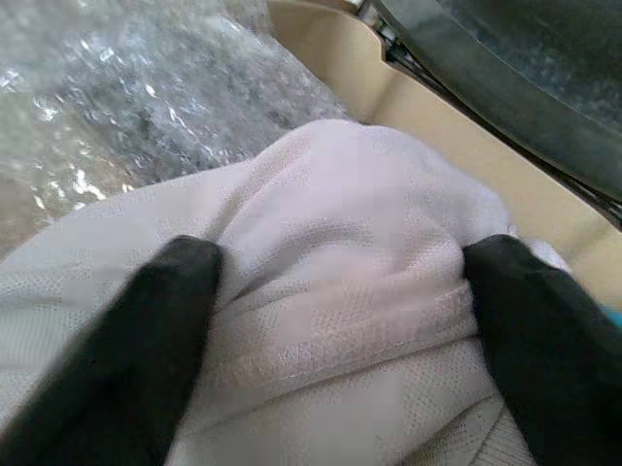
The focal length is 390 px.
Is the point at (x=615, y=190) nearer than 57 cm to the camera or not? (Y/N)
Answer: Y
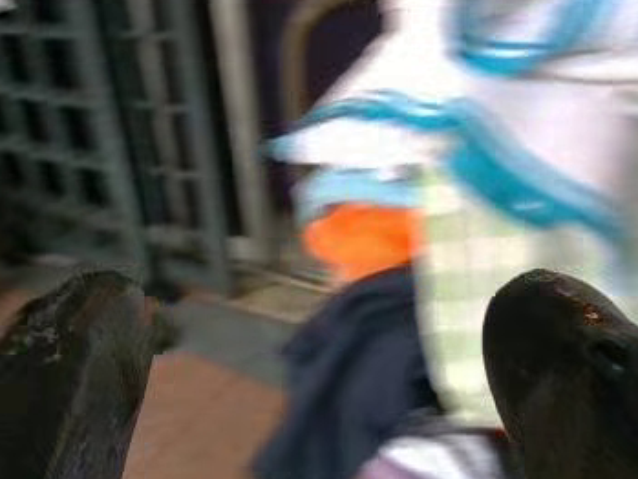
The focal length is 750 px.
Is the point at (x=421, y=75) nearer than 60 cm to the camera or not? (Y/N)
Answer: Y
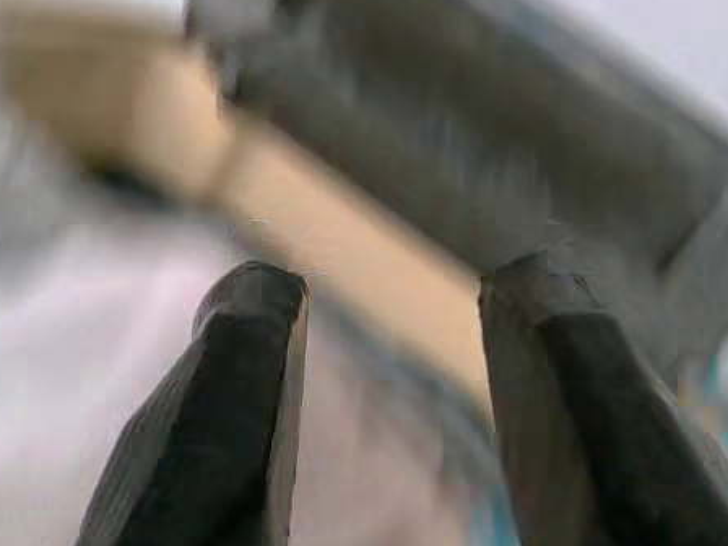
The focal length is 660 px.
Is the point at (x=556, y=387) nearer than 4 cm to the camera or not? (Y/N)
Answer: N
